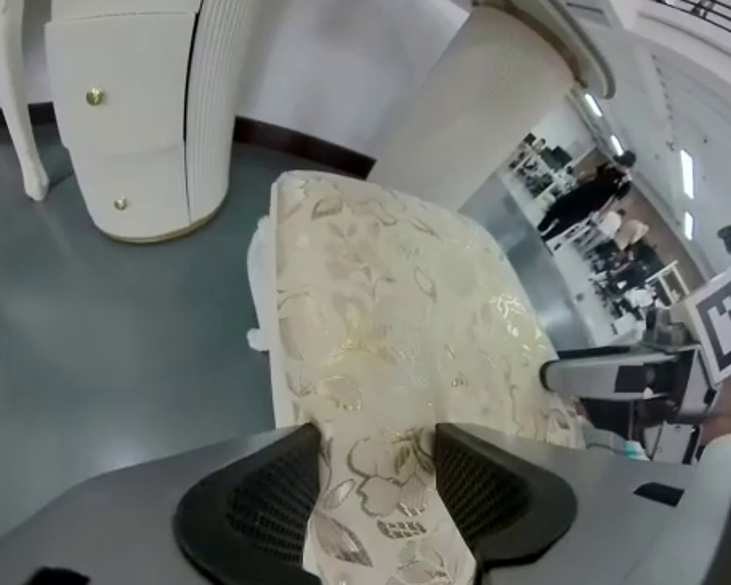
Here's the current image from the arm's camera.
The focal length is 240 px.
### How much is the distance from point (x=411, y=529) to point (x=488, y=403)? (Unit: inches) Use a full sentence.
The 3D distance between point (x=411, y=529) and point (x=488, y=403) comes to 2.9in.

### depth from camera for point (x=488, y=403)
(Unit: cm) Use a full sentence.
Measured from the camera, point (x=488, y=403) is 11.4cm away.

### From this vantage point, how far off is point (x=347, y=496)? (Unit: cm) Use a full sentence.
From the viewpoint of this photo, point (x=347, y=496) is 7.5cm away.

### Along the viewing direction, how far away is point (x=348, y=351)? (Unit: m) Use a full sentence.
Point (x=348, y=351) has a depth from the camera of 0.104m.

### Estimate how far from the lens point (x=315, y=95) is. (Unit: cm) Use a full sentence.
Point (x=315, y=95) lies at roughly 72.2cm from the camera.

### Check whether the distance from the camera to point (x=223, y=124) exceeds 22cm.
Yes.

